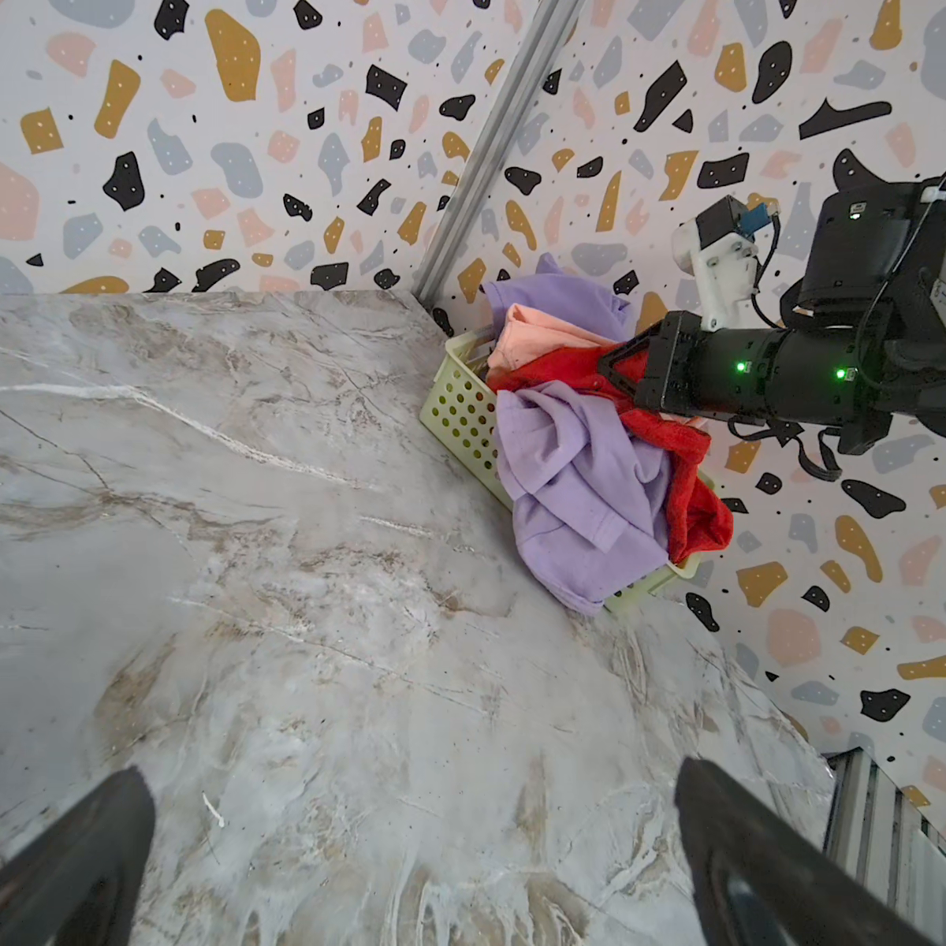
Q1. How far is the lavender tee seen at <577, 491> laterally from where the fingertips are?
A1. Right 13.5 centimetres

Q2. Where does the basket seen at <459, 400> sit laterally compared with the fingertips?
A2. Right 4.8 centimetres

